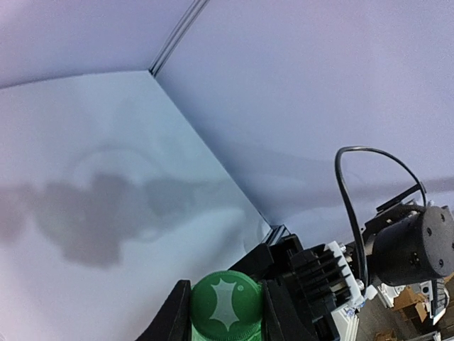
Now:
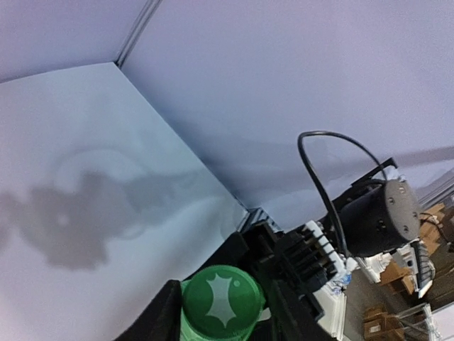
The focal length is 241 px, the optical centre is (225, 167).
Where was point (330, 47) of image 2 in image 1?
[363, 65]
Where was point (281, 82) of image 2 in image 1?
[312, 96]
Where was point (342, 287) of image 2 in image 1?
[355, 309]
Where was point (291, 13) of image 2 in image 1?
[325, 28]
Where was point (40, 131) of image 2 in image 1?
[66, 127]
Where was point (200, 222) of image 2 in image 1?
[220, 232]
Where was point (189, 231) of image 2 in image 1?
[209, 240]
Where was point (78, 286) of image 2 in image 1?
[90, 284]
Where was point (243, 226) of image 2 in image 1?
[266, 241]
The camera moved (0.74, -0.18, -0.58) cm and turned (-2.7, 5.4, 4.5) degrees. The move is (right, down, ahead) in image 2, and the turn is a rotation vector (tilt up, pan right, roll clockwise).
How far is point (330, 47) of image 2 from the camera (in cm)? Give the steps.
In image 1: (363, 65)
Lens distortion: too large to triangulate
Estimated depth ≈ 53.0 cm
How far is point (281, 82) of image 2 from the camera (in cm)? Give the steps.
In image 1: (312, 96)
Lens distortion: too large to triangulate
Estimated depth ≈ 62.0 cm
